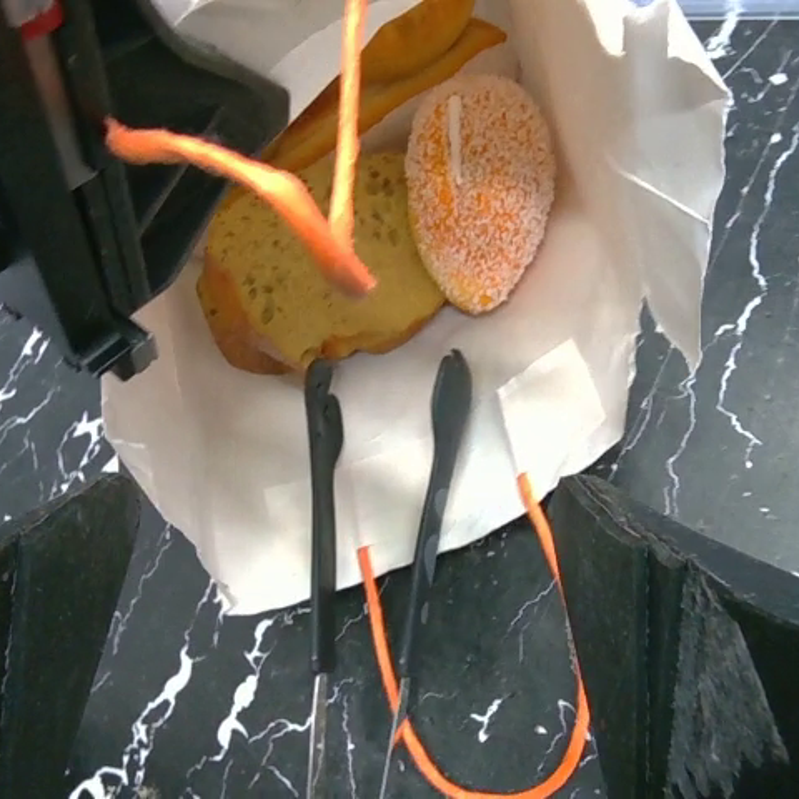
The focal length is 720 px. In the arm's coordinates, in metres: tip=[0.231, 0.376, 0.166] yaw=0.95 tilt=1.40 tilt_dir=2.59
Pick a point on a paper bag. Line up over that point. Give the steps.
Paper bag: pixel (207, 433)
Spot straight below the gripper: (505, 631)
Gap right in the picture ≈ -0.123 m
Gap up in the picture ≈ 0.094 m
Picture right, in the arm's axes = (cos(yaw), sin(yaw)) = (cos(0.95), sin(0.95)) = (0.582, 0.813)
Picture up, in the arm's axes = (-sin(yaw), cos(yaw)) = (-0.813, 0.582)
Move = gap right × picture right + gap up × picture up = -0.123 × (0.582, 0.813) + 0.094 × (-0.813, 0.582) = (-0.148, -0.045) m
Target = tip + move = (0.231, 0.376) + (-0.148, -0.045) = (0.083, 0.331) m
Distance to move = √((-0.148)² + (-0.045)²) = 0.155 m
Lined up before the move (within 0.02 m)? 0.155 ≥ 0.02, so no
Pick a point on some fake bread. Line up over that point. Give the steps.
Fake bread: pixel (270, 290)
Spot straight below the gripper: (505, 631)
Gap right in the picture ≈ -0.074 m
Gap up in the picture ≈ 0.138 m
Picture right, in the arm's axes = (cos(yaw), sin(yaw)) = (cos(0.95), sin(0.95)) = (0.582, 0.813)
Picture up, in the arm's axes = (-sin(yaw), cos(yaw)) = (-0.813, 0.582)
Move = gap right × picture right + gap up × picture up = -0.074 × (0.582, 0.813) + 0.138 × (-0.813, 0.582) = (-0.155, 0.020) m
Target = tip + move = (0.231, 0.376) + (-0.155, 0.020) = (0.076, 0.396) m
Distance to move = √((-0.155)² + 0.020²) = 0.156 m
Lined up before the move (within 0.02 m)? 0.156 ≥ 0.02, so no
